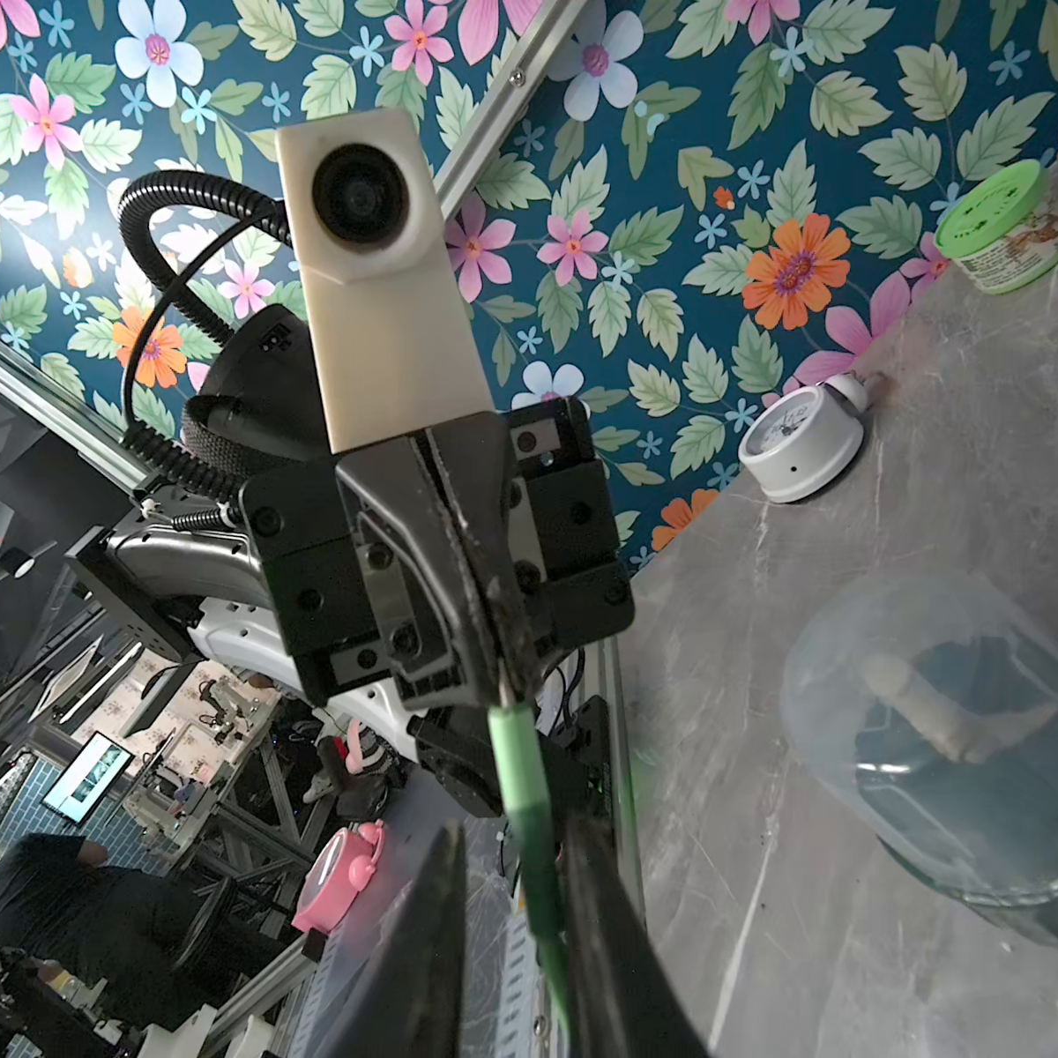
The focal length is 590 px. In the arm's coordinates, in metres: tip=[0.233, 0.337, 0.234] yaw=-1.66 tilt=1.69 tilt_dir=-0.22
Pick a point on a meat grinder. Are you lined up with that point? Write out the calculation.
Meat grinder: pixel (978, 760)
Going straight down, the gripper lands: below the image
Offset right in the image ≈ 0.064 m
Offset up in the image ≈ 0.070 m
Image right, in the arm's axes = (cos(yaw), sin(yaw)) = (cos(-1.66), sin(-1.66)) = (-0.089, -0.996)
Image up, in the arm's axes = (-sin(yaw), cos(yaw)) = (0.996, -0.089)
Move = offset right · image right + offset up · image up = 0.064 · (-0.089, -0.996) + 0.070 · (0.996, -0.089) = (0.064, -0.070) m
Target = tip + move = (0.233, 0.337) + (0.064, -0.070) = (0.297, 0.267) m
Distance to move = √(0.064² + (-0.070)²) = 0.095 m
Lined up (within 0.02 m)? 0.095 ≥ 0.02, so no
